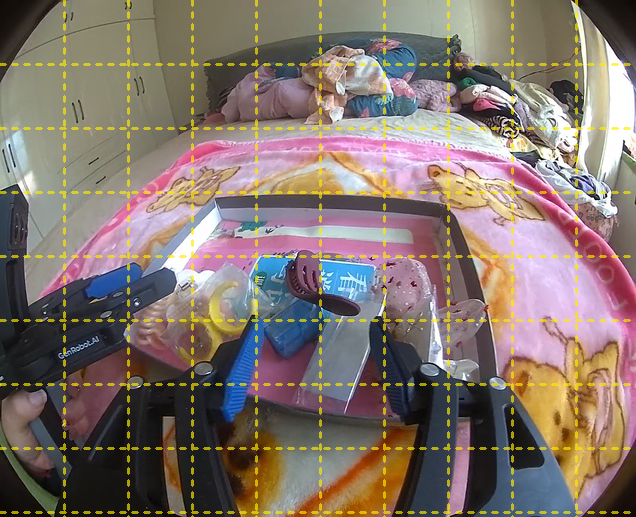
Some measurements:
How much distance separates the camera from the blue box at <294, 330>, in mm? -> 158 mm
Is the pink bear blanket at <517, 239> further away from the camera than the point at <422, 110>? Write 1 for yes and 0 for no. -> 0
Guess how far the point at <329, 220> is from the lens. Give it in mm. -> 291 mm
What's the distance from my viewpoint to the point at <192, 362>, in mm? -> 146 mm
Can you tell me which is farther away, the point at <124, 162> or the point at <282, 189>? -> the point at <124, 162>
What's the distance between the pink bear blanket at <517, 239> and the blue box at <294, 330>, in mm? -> 299 mm
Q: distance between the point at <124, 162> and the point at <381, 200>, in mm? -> 2610 mm
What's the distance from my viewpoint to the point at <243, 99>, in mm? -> 1156 mm
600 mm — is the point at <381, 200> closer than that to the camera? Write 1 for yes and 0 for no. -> 1
